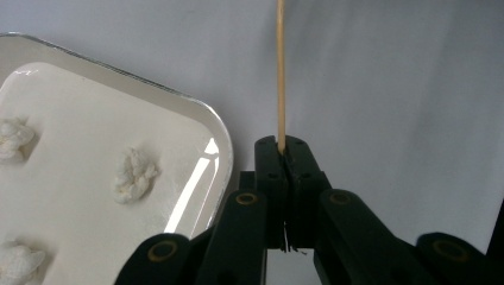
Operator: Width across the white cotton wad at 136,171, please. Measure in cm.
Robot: About 1.6 centimeters.
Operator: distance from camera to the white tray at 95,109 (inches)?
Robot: About 5.6 inches.
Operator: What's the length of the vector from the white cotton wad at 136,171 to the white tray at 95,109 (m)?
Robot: About 0.046 meters.
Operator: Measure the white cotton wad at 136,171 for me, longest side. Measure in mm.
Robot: About 26 millimeters.
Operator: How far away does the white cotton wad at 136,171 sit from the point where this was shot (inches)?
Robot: About 5.0 inches.
